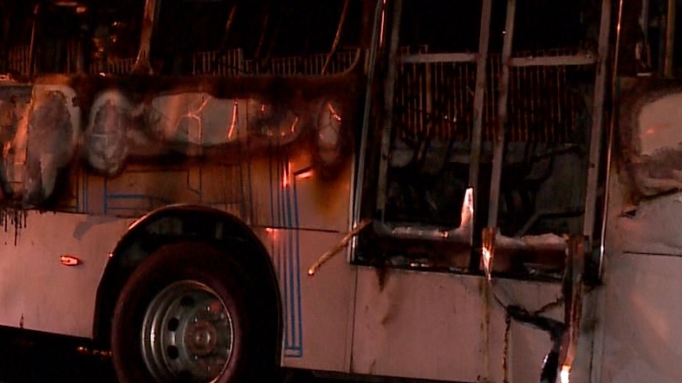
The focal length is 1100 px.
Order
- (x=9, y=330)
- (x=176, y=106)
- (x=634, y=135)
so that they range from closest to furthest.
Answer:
(x=634, y=135)
(x=176, y=106)
(x=9, y=330)

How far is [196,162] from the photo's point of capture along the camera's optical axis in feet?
19.4

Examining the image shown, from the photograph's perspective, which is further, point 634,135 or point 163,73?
point 163,73

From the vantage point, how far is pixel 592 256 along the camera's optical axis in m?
5.03

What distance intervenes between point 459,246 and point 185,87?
175 cm

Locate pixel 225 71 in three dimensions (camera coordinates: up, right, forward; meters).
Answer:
(0.70, -0.67, 6.39)

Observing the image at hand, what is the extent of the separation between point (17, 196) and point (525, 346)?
309 centimetres

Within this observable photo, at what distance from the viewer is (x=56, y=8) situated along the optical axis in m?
8.97

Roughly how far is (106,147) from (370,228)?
1682 mm

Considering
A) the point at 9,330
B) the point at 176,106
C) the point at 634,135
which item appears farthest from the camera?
the point at 9,330

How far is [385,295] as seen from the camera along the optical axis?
541cm

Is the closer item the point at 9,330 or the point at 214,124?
the point at 214,124

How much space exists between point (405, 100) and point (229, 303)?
151 centimetres

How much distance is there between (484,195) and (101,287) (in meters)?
2.15

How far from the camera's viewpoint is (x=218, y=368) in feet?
19.4

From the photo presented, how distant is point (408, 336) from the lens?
5347mm

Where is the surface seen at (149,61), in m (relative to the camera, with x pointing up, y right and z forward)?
(0.73, -1.08, 6.10)

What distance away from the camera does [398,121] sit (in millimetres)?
5893

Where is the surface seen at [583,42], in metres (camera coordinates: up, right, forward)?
(0.92, 1.47, 6.95)

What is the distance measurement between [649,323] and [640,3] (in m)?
1.41

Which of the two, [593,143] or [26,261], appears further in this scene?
[26,261]

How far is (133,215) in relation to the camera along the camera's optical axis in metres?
6.05

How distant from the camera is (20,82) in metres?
6.46
